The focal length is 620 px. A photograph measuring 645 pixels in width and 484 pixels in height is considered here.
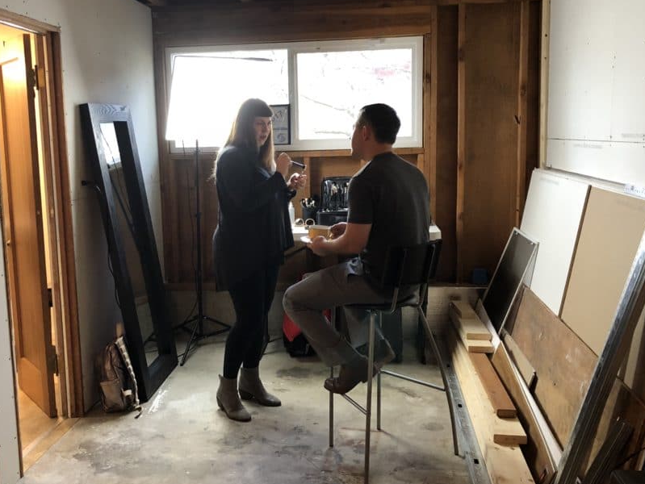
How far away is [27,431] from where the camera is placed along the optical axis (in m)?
2.96

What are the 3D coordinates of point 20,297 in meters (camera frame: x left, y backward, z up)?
(1.59, -3.21, -0.29)

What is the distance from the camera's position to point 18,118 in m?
2.96

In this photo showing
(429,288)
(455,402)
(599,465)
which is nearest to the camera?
(599,465)

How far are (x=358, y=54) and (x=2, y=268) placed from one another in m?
2.68

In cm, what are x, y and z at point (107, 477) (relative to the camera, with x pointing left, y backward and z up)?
(89, -255, -98)

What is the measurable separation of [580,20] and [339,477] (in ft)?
8.45

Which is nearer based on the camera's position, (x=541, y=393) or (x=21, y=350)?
(x=541, y=393)

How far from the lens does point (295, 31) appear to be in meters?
4.09

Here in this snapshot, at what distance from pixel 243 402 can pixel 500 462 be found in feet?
4.60

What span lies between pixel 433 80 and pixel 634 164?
68.1 inches

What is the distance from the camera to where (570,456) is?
2.09 meters

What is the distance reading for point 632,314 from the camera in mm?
2016

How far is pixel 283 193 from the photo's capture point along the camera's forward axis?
2958 millimetres

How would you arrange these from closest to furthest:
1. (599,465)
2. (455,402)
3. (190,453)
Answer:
(599,465)
(190,453)
(455,402)

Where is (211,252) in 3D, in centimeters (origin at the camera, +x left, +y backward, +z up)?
(80, -442, -7)

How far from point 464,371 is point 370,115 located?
1550 mm

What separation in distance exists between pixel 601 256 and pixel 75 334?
8.06 feet

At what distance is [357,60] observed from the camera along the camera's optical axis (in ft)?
13.6

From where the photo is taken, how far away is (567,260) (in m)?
3.02

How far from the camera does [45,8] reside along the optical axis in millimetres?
2736

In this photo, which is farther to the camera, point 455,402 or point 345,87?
point 345,87
